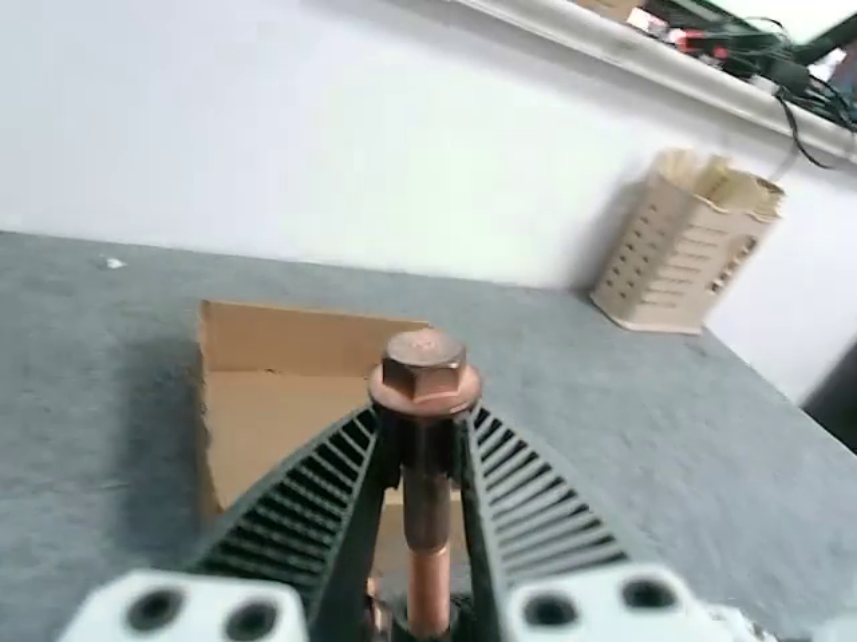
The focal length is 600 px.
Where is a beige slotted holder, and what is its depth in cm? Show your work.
Position in the image: (698, 224)
Opposite edges: (649, 329), (727, 166)
Size in the image = √((727 − 649)² + (329 − 166)²) = 181 px
Physical size ≈ 20.8 cm
Distance from the camera = focal length × physical size / size in the image = 600 × 20.8 / 181 = 69.0 cm
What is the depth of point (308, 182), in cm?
50.3
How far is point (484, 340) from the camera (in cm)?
54.9
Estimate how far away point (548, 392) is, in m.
0.510
